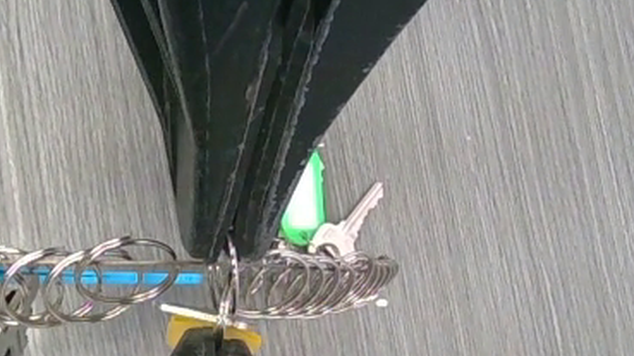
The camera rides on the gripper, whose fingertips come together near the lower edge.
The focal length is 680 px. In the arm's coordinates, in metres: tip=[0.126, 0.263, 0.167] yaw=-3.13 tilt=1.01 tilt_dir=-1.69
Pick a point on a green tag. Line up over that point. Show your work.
Green tag: pixel (304, 214)
Where the gripper would land: (152, 354)
Offset right in the image ≈ 0.069 m
Offset up in the image ≈ 0.064 m
Image right, in the arm's axes = (cos(yaw), sin(yaw)) = (cos(-3.13), sin(-3.13)) = (-1.000, -0.012)
Image up, in the arm's axes = (-sin(yaw), cos(yaw)) = (0.012, -1.000)
Move = offset right × image right + offset up × image up = 0.069 × (-1.000, -0.012) + 0.064 × (0.012, -1.000) = (-0.068, -0.065) m
New position = tip + move = (0.126, 0.263) + (-0.068, -0.065) = (0.058, 0.198) m
Distance to move = √((-0.068)² + (-0.065)²) = 0.094 m
Already lined up (within 0.02 m)? 0.094 ≥ 0.02, so no
